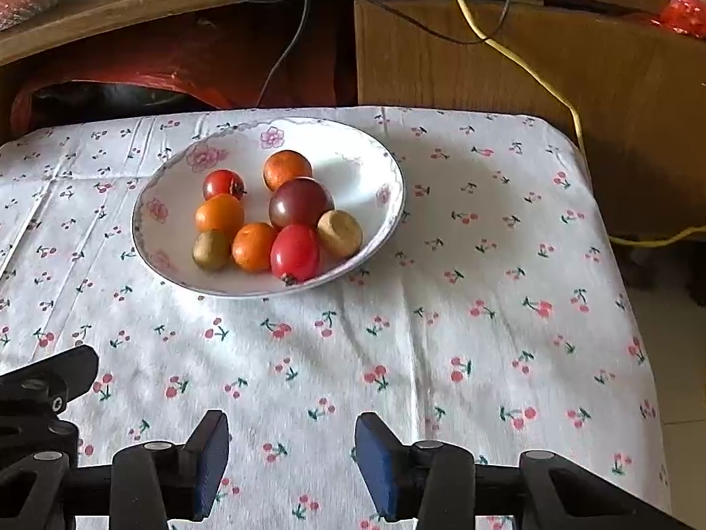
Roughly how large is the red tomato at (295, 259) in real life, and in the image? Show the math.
Physical span ≈ 3.5 cm
Edges: (295, 224), (295, 283)
Apparent span = 283 − 224 = 59 px
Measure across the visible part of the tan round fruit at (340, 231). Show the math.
Physical span ≈ 2.6 cm
Edges: (324, 248), (354, 218)
Apparent span = √((354 − 324)² + (248 − 218)²) = 42 px
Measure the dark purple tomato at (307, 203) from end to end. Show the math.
Physical span ≈ 3.9 cm
Edges: (270, 203), (333, 203)
Apparent span = 333 − 270 = 63 px
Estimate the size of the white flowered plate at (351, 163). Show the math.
Physical span ≈ 17.9 cm
Edges: (132, 231), (403, 184)
Apparent span = √((403 − 132)² + (231 − 184)²) = 275 px
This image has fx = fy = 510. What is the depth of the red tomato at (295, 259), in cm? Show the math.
Depth = focal length × physical span ÷ apparent span = 510 × 3.5 ÷ 59 = 30.3 cm
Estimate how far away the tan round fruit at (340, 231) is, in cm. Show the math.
Depth = focal length × physical span ÷ apparent span = 510 × 2.6 ÷ 42 = 31.6 cm
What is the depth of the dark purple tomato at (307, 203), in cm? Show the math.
Depth = focal length × physical span ÷ apparent span = 510 × 3.9 ÷ 63 = 31.6 cm
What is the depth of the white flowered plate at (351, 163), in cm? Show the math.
Depth = focal length × physical span ÷ apparent span = 510 × 17.9 ÷ 275 = 33.2 cm
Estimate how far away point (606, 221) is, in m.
0.453
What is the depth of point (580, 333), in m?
0.260
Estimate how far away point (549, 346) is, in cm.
25.8
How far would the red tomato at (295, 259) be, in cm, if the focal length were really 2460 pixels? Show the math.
Depth = focal length × physical span ÷ apparent span = 2460 × 3.5 ÷ 59 = 145.9 cm
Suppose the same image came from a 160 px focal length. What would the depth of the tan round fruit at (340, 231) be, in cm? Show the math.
Depth = focal length × physical span ÷ apparent span = 160 × 2.6 ÷ 42 = 9.9 cm
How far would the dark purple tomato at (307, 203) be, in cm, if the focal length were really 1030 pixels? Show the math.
Depth = focal length × physical span ÷ apparent span = 1030 × 3.9 ÷ 63 = 63.8 cm
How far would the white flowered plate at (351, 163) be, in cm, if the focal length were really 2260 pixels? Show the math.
Depth = focal length × physical span ÷ apparent span = 2260 × 17.9 ÷ 275 = 147.1 cm
